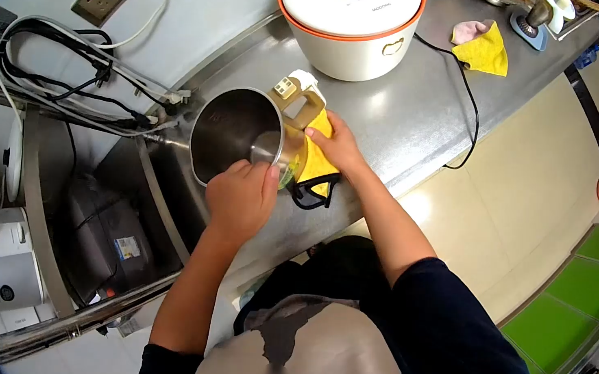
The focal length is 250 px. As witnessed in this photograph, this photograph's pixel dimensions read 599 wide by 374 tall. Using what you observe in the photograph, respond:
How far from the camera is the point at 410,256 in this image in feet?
1.07

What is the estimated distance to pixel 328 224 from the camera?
21.13 inches

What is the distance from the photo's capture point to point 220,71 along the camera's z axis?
603mm

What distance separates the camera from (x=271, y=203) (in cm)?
31.5

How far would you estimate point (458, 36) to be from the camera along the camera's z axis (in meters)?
0.45

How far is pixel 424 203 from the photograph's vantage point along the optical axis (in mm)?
1177

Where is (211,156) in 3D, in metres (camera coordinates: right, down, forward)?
(-0.169, -0.056, 0.457)

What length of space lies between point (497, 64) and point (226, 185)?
67.7cm

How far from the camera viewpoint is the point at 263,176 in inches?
12.42

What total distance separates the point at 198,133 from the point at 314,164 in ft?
0.74

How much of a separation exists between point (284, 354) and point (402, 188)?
410 mm

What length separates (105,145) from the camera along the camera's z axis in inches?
22.88

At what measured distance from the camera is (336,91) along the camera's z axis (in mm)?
552

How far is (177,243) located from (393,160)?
20.84 inches

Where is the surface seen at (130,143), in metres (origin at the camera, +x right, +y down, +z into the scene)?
(-0.446, -0.106, 0.537)

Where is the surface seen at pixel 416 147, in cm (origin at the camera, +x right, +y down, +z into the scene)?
(25.4, -8.6, 49.9)
